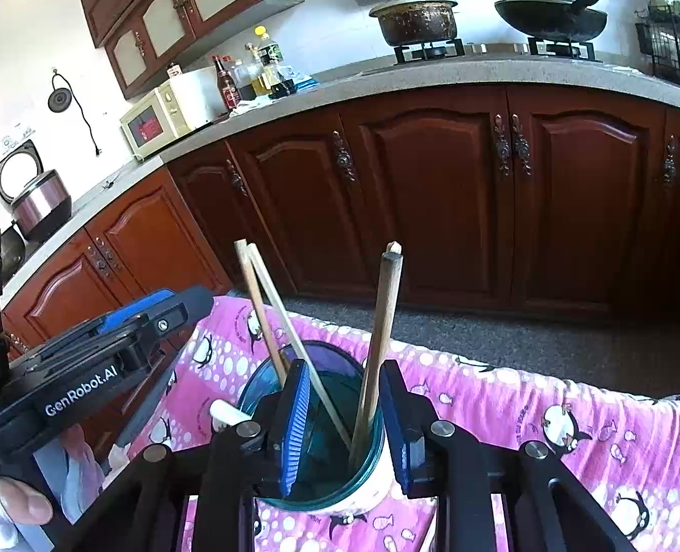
How far away from the viewer does the cup near <366, 483> sit?
[a] 6.7 in
[b] 3.4 in
a
How far away from the viewer does the cloth near <564, 418> sit?
[a] 7.8 in
[b] 3.7 in
a
How far away from the viewer does point <534, 498> sit?
[a] 1.2 in
[b] 0.8 in
[c] 1.8 in
[d] 2.6 in
c
How far away from the viewer does point <151, 111> sit?
[a] 44.1 in
[b] 25.5 in
a
